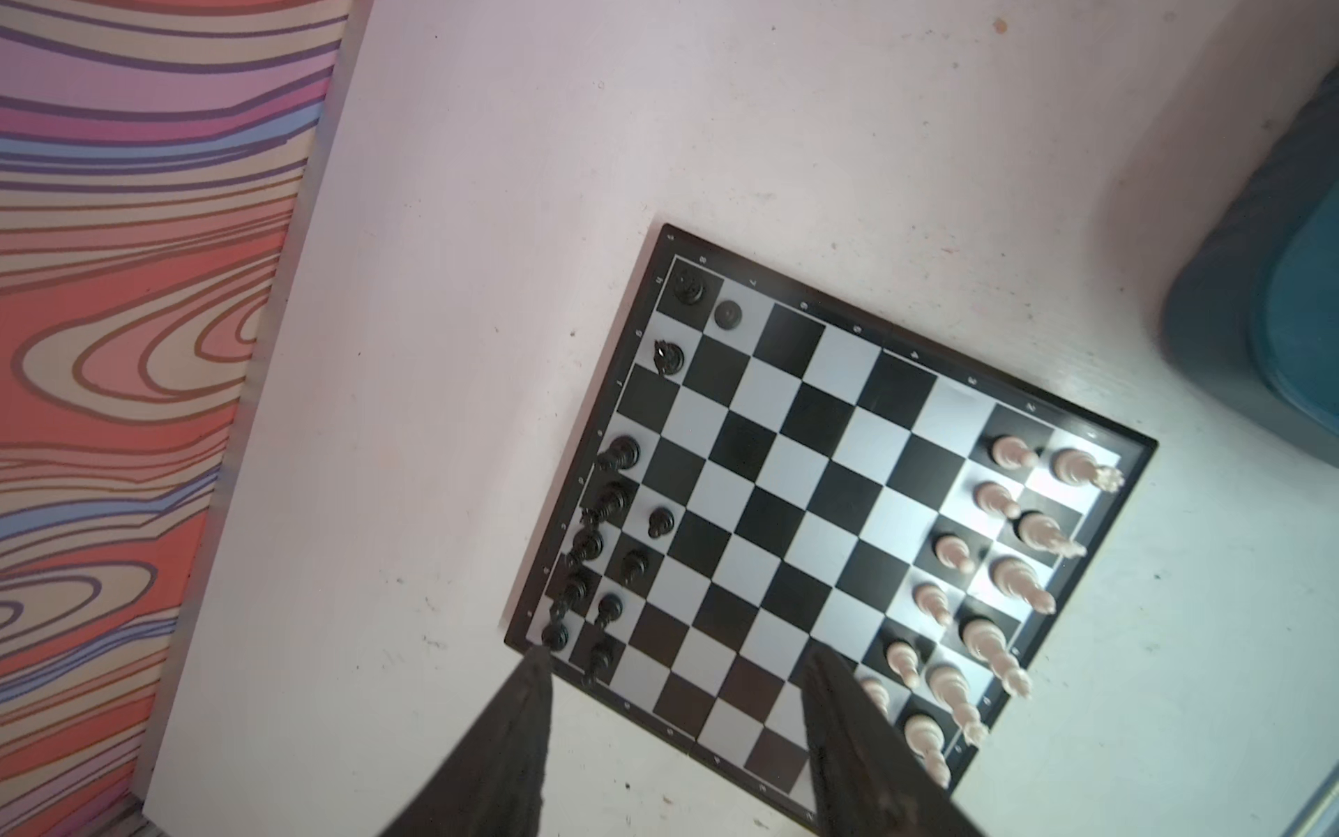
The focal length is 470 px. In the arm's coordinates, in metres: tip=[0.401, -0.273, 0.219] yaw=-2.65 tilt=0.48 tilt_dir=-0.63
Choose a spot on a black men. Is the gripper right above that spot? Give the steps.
Black men: at (611, 499)
Spot straight below the gripper: (737, 488)
Error right in the picture ≈ -0.075 m
Error up in the picture ≈ -0.007 m
Picture right, in the arm's axes = (cos(yaw), sin(yaw)) = (cos(-2.65), sin(-2.65)) = (-0.882, -0.472)
Picture up, in the arm's axes = (-sin(yaw), cos(yaw)) = (0.472, -0.882)
Move = error right · picture right + error up · picture up = -0.075 · (-0.882, -0.472) + (-0.007) · (0.472, -0.882) = (0.063, 0.042) m
Target = tip + move = (0.401, -0.273) + (0.063, 0.042) = (0.464, -0.231) m
Distance to move = √(0.063² + 0.042²) = 0.076 m
Lined up (within 0.02 m)? 0.076 ≥ 0.02, so no
